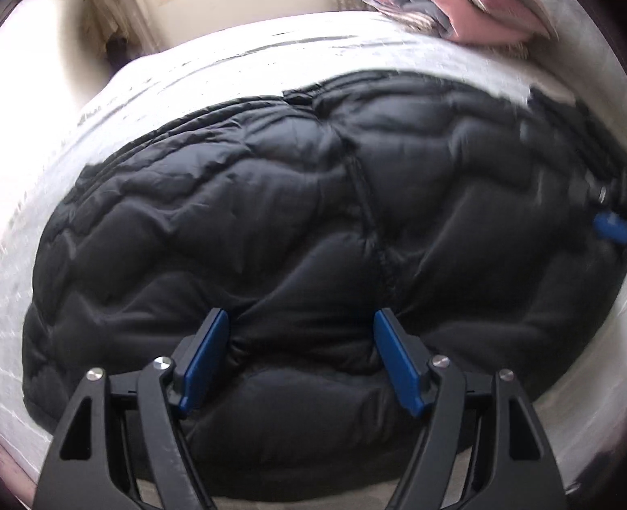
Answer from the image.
### Taking 5 centimetres as the threshold, is point (484, 332) beyond it from the camera? (yes/no)
yes

### How far into the scene is point (243, 401), counting from the camera? Measure in cm. Round it.
Roughly 10 centimetres.

### What's the depth of point (225, 326) in this frame? Measure in cm. Round it.
About 11 centimetres from the camera.

### quick q: point (109, 265) under 5 centimetres from the cam? (yes/no)
no

### How far is point (230, 190) located from point (484, 332)? Measure in cm. Round it.
I get 17 centimetres.

### Tell me how far it is between point (329, 180) and point (243, 401). Measure in cm. Round it.
Close to 13 centimetres.

